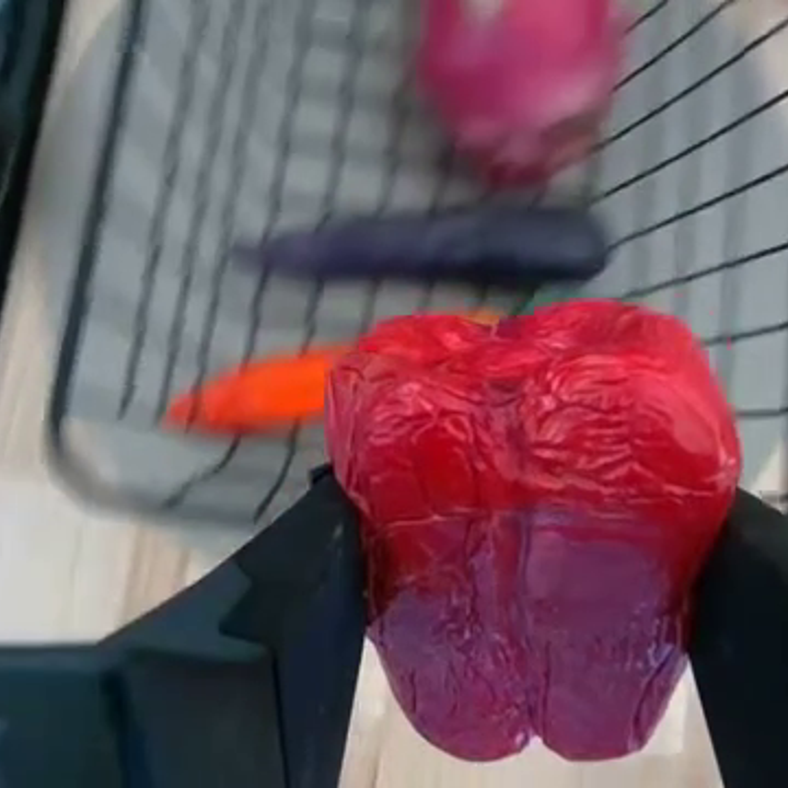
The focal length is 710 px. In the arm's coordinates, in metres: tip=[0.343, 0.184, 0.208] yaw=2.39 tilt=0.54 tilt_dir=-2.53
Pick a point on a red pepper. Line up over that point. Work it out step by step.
Red pepper: pixel (532, 445)
Where the gripper would land: (492, 516)
Offset right in the image ≈ -0.001 m
Offset up in the image ≈ 0.009 m
Image right, in the arm's axes = (cos(yaw), sin(yaw)) = (cos(2.39), sin(2.39)) = (-0.731, 0.683)
Image up, in the arm's axes = (-sin(yaw), cos(yaw)) = (-0.683, -0.731)
Move = offset right × image right + offset up × image up = -0.001 × (-0.731, 0.683) + 0.009 × (-0.683, -0.731) = (-0.005, -0.007) m
Goal = tip + move = (0.343, 0.184) + (-0.005, -0.007) = (0.338, 0.177) m
Distance to move = √((-0.005)² + (-0.007)²) = 0.009 m
Lined up before the move (within 0.02 m)? 0.009 < 0.02, so yes
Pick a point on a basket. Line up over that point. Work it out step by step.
Basket: pixel (270, 134)
Where the gripper would land: (492, 516)
Offset right in the image ≈ -0.059 m
Offset up in the image ≈ 0.177 m
Image right, in the arm's axes = (cos(yaw), sin(yaw)) = (cos(2.39), sin(2.39)) = (-0.731, 0.683)
Image up, in the arm's axes = (-sin(yaw), cos(yaw)) = (-0.683, -0.731)
Move = offset right × image right + offset up × image up = -0.059 × (-0.731, 0.683) + 0.177 × (-0.683, -0.731) = (-0.078, -0.170) m
Goal = tip + move = (0.343, 0.184) + (-0.078, -0.170) = (0.265, 0.014) m
Distance to move = √((-0.078)² + (-0.170)²) = 0.187 m
Lined up before the move (within 0.02 m)? 0.187 ≥ 0.02, so no
